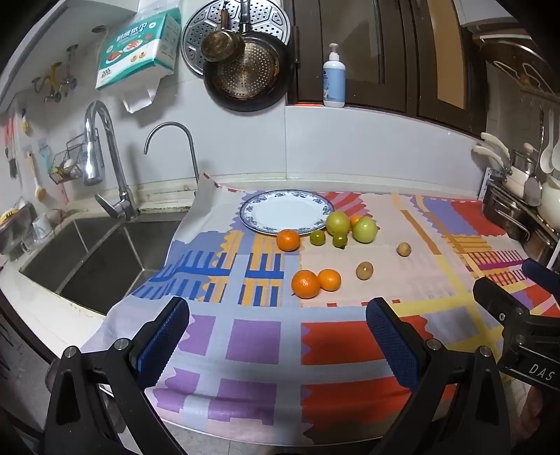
Adding atmospheric haze in post, where far objects fade toward gray, which of the orange fruit near (306, 286) or the tap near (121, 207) would fade more toward gray?
The tap.
Suppose the image is rotated 180 degrees. Which of the orange fruit near (306, 286) or the tap would end up nearer the bottom edge?
The tap.
If the tap must leave the photo by the nearest side, which way does it travel, right or left?
Left.
If the tap tows the orange fruit near (306, 286) behind it, which way is the pair heading in the image, left or right?
Left.
Is it false that the orange fruit near (306, 286) is closer to the camera than the tap?
No.
Ignoring the half of the frame that the part of the sink basin near (96, 261) is missing from, which half remains to look at, left or right?
Left.
